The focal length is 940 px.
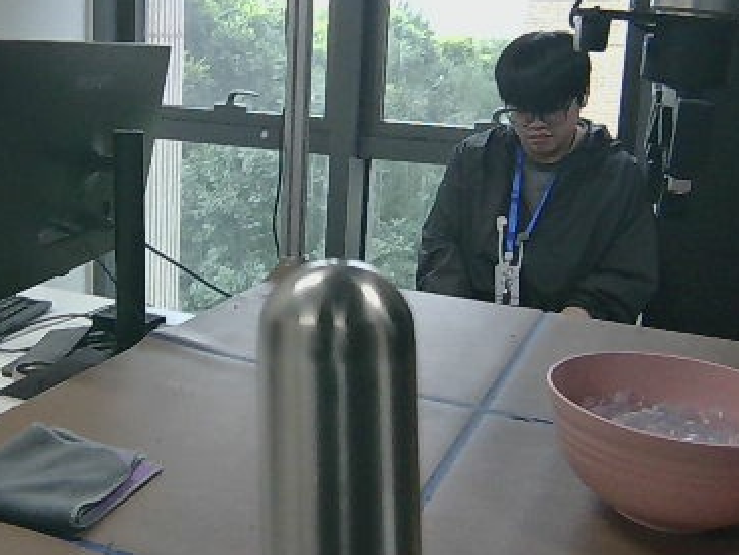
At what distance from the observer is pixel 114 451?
0.77m

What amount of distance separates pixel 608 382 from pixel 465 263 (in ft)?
4.34

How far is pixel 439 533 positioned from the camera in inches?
28.33

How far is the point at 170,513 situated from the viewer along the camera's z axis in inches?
27.60

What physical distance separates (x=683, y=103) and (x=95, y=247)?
82.4 cm

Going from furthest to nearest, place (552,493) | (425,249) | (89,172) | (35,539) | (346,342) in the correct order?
(425,249) → (89,172) → (552,493) → (35,539) → (346,342)

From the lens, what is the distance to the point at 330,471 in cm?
12.8

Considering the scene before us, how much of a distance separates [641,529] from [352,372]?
27.06 inches

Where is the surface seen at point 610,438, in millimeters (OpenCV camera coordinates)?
(175, 117, 719)

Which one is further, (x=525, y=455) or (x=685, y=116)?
(x=525, y=455)

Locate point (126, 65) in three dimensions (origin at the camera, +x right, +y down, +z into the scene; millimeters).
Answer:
(-335, -292, 1256)

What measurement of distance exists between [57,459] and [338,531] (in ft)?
2.18

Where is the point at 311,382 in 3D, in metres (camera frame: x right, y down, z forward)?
(-0.008, 0.014, 0.128)

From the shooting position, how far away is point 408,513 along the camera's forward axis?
0.433 ft

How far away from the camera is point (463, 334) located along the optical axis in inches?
46.54

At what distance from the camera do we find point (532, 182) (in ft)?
7.10

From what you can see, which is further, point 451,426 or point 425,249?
point 425,249

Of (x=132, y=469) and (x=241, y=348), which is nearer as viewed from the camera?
(x=132, y=469)

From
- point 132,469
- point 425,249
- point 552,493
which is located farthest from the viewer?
point 425,249

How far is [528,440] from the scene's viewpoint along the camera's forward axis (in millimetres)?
897

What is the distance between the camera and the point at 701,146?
2.671ft

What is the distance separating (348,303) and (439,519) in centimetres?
63.7

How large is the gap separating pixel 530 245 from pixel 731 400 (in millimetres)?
1306
